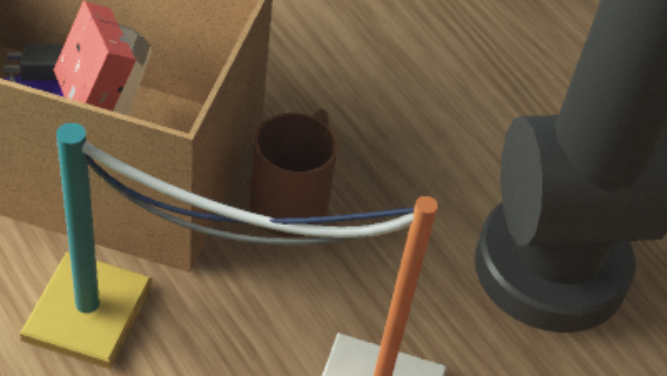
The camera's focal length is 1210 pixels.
Say how much deeper the spot at pixel column 561, row 80 sits than the spot at pixel column 87, row 187. Use mm. Return JSON. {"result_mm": 381}
what depth is the plug at column 35, row 62 at
Use mm. Return JSON. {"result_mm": 1117}
Determine the distance from the box at column 95, row 59 to the plug at column 35, row 62. Use mm. Return JSON. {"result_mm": 129}
